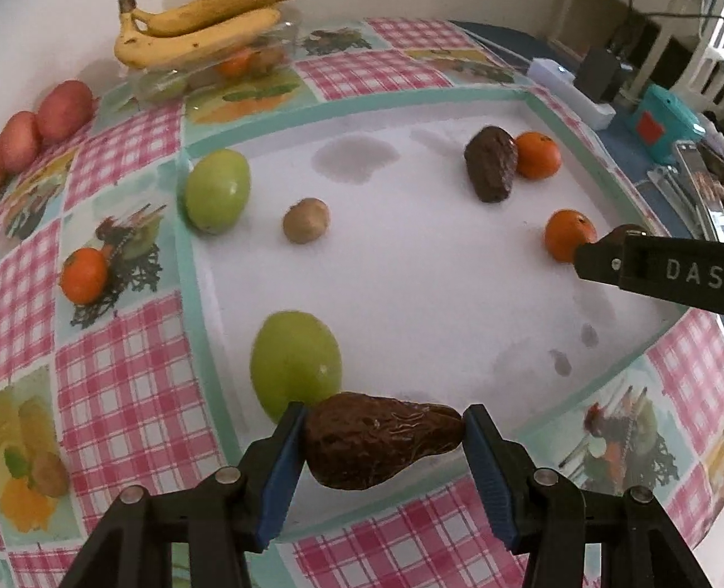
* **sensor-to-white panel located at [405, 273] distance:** 18.6cm
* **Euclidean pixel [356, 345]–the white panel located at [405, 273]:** 4.9cm
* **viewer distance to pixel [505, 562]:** 11.6cm
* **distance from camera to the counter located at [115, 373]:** 15.5cm
